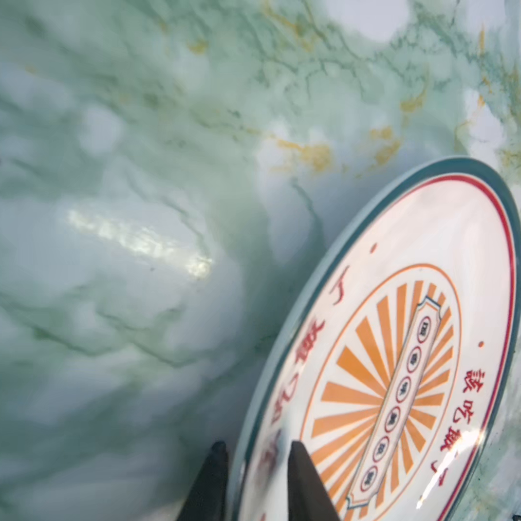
gripper lateral delta to the plate at <383, 380> - right: 0.05 meters
the plate at <383, 380> depth estimate - 0.13 meters
